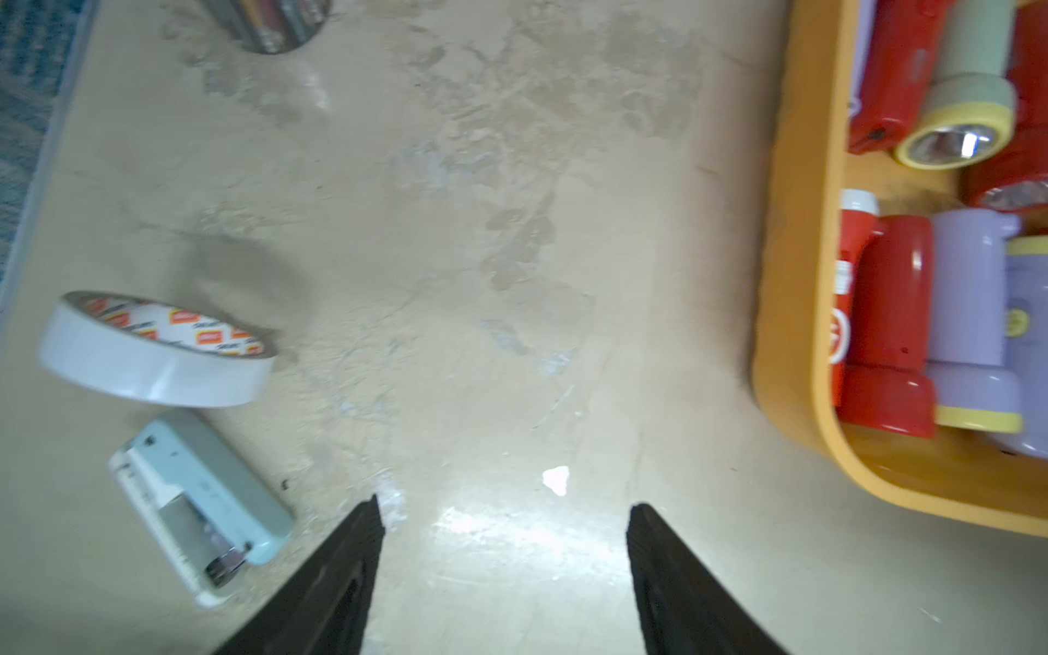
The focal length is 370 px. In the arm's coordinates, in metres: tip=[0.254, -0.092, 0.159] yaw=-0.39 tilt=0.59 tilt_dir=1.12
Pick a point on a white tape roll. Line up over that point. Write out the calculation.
White tape roll: at (125, 346)
Spot straight below the gripper: (499, 430)
Offset right in the picture ≈ -0.163 m
Offset up in the picture ≈ 0.047 m
Picture right, in the arm's axes = (cos(yaw), sin(yaw)) = (cos(-0.39), sin(-0.39)) = (0.925, -0.380)
Picture up, in the arm's axes = (-sin(yaw), cos(yaw)) = (0.380, 0.925)
Move = offset right × picture right + offset up × picture up = -0.163 × (0.925, -0.380) + 0.047 × (0.380, 0.925) = (-0.133, 0.105) m
Target = tip + move = (0.254, -0.092) + (-0.133, 0.105) = (0.121, 0.013) m
Distance to move = √((-0.133)² + 0.105²) = 0.169 m
Lined up to begin with (within 0.02 m)? 0.169 ≥ 0.02, so no
